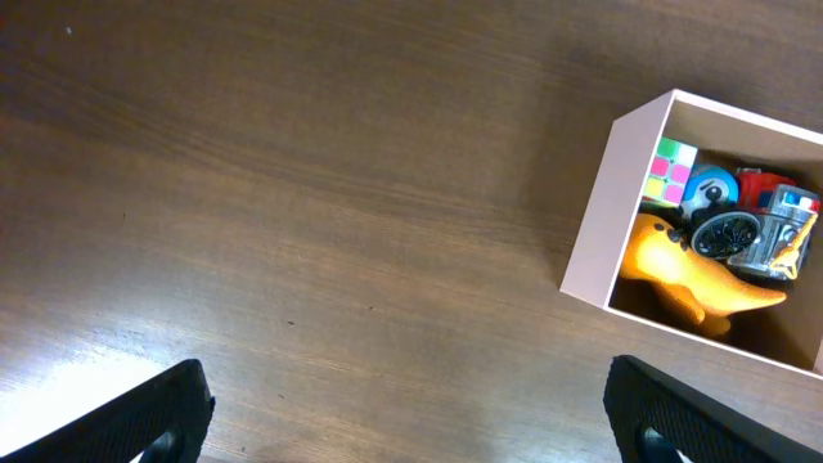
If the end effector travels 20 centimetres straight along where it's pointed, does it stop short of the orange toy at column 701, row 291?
Yes.
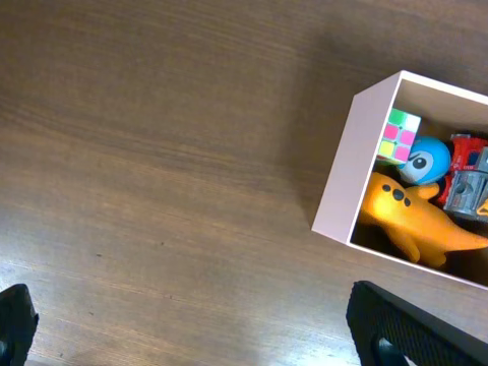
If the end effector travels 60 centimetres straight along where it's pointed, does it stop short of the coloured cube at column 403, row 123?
No.
